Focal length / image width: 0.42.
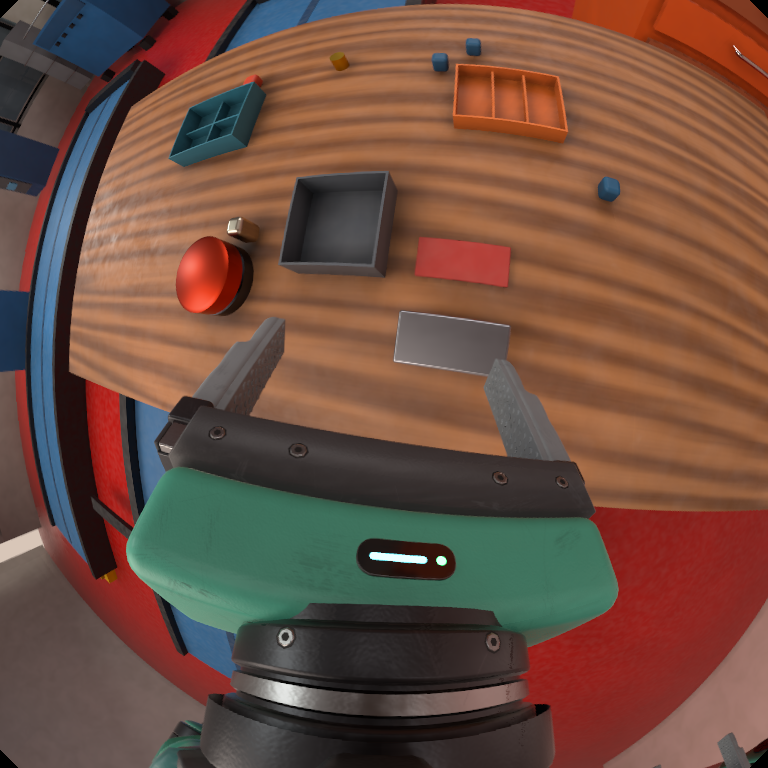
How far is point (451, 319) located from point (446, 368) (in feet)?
0.161

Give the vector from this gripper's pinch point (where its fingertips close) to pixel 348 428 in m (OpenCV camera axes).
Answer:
(-0.048, 0.072, 0.234)

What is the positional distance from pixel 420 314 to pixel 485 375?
89 millimetres

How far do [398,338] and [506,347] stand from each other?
10.9 centimetres

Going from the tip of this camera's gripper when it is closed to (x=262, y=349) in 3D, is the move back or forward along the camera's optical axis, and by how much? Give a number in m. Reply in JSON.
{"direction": "back", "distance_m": 0.037}

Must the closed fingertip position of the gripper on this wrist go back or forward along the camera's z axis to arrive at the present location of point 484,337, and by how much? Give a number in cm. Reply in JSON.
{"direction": "forward", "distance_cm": 13.7}

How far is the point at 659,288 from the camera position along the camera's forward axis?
0.284 meters

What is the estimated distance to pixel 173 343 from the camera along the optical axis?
46.6cm

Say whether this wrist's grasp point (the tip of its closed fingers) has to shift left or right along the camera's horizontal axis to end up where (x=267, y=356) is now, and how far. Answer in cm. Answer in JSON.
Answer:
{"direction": "left", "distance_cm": 5.5}

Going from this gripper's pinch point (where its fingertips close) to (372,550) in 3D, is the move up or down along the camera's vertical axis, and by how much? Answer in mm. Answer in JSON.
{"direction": "down", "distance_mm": 46}

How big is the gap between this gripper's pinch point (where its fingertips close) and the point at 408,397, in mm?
216

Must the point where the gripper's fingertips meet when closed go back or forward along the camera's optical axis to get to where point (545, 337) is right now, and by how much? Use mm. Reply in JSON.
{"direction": "forward", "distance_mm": 167}

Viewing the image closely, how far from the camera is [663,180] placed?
0.846 ft

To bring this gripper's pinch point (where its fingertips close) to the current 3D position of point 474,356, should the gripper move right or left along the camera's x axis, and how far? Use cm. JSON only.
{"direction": "right", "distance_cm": 8.6}

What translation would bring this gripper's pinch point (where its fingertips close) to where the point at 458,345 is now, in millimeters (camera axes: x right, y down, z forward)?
(70, -23, 144)

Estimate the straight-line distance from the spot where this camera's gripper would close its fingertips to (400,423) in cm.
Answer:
22.7

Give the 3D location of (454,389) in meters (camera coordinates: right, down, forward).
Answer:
(0.081, 0.006, 0.362)

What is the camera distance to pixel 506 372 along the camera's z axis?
0.499ft

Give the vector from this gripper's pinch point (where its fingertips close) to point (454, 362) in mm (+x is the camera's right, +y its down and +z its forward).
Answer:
(67, -6, 147)

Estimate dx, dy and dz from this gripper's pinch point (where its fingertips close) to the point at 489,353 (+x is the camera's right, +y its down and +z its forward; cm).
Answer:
(10.1, -1.4, 13.8)
